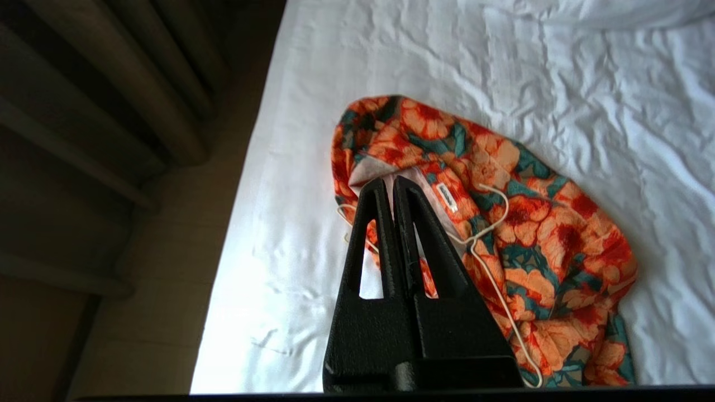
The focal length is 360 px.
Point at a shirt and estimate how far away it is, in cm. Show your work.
Location: (536, 234)
Opposite edges: (350, 103), (632, 355)
Apparent span = √((632 - 350)² + (355 - 103)²) = 378 px
True span ≈ 59.9 cm
Depth = focal length × true span / apparent span = 360 × 59.9 / 378 = 57.0 cm
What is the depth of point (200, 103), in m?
1.45
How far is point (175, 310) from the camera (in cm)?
122.4
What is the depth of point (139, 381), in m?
1.13
